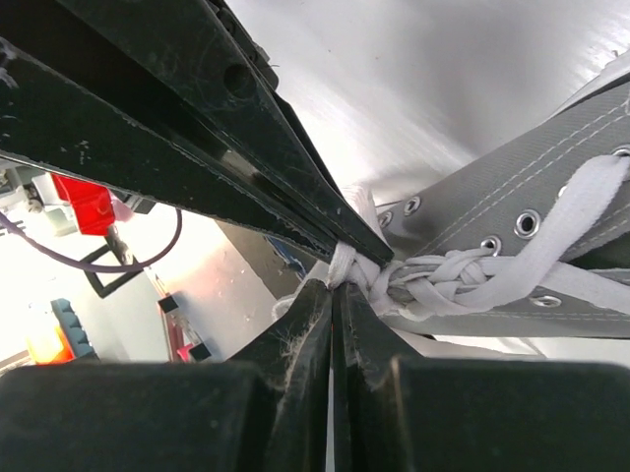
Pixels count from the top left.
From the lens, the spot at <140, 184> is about 11.0 centimeters away.
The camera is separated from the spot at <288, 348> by 8.5 centimeters.
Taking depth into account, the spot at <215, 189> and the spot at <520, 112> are 12.3 centimeters apart.
